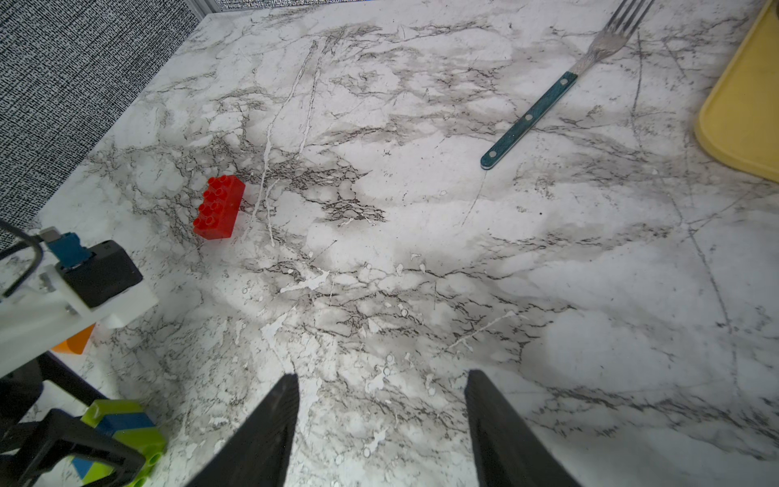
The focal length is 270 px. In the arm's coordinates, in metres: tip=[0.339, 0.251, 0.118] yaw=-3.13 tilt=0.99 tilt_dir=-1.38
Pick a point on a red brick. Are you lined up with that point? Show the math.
Red brick: at (219, 206)
Where the gripper would land, going straight down: (422, 394)
Gap right in the image: about -0.199 m
Gap up in the image: about 0.161 m
Image right, in the arm's axes = (cos(yaw), sin(yaw)) = (cos(-3.13), sin(-3.13)) = (-1.000, -0.012)
Image up, in the arm's axes = (-sin(yaw), cos(yaw)) = (0.012, -1.000)
Move = gap right * image right + gap up * image up = -0.199 * (-1.000, -0.012) + 0.161 * (0.012, -1.000) = (0.201, -0.159) m
Goal = tip + move = (0.339, 0.251) + (0.201, -0.159) = (0.540, 0.092) m
Distance to move = sqrt(0.201^2 + (-0.159)^2) = 0.256 m
Lined up (within 0.02 m)? 0.256 >= 0.02, so no
